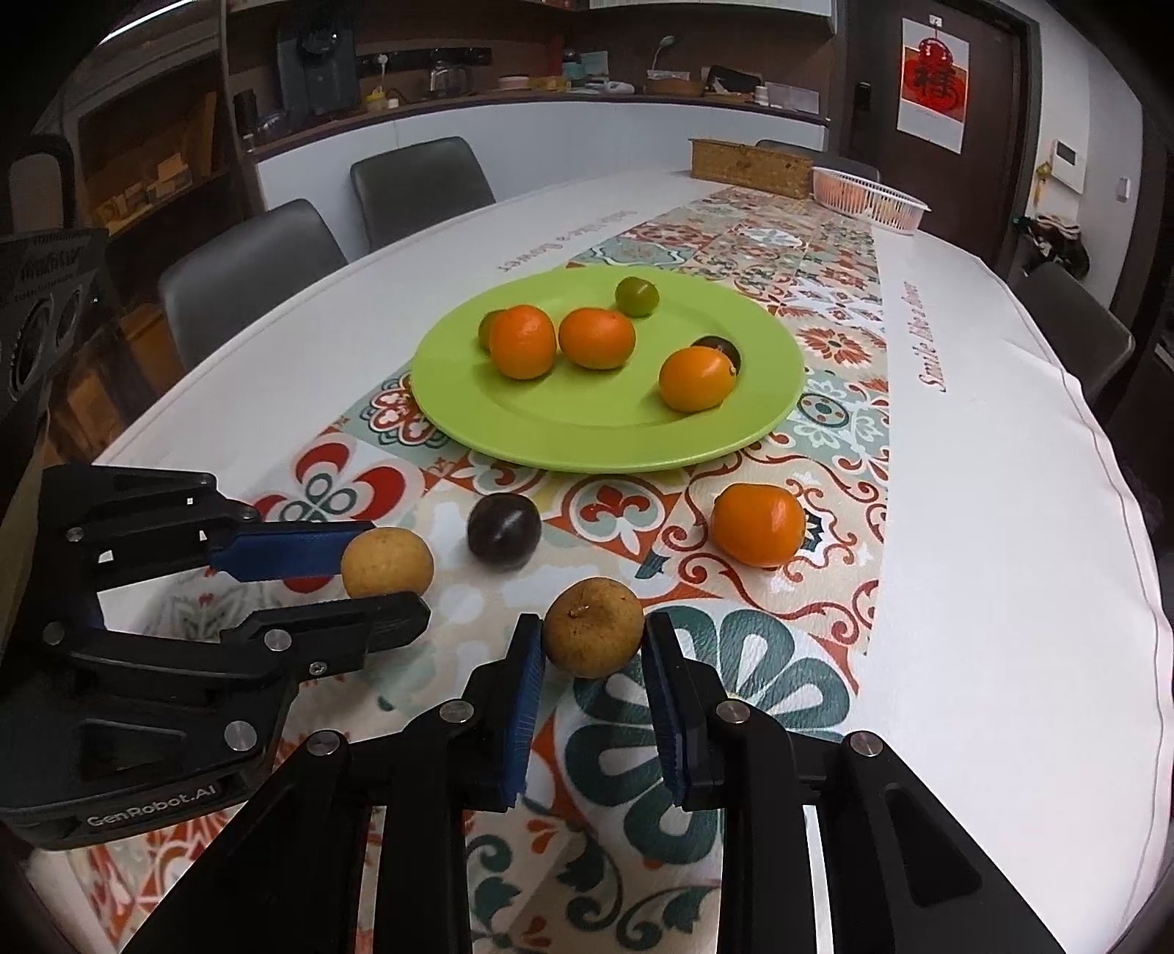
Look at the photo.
Query: Please work out how wide the brown round fruit at (593, 627) is. Roughly is fine. Spell it out.
Result: twenty-four millimetres
Query: Would you say the orange fruit at (756, 521) or the oval orange at (523, 346) is farther from the camera?
Result: the oval orange
Query: Which one's nearer, the green plate or the brown round fruit at (593, 627)?
Result: the brown round fruit
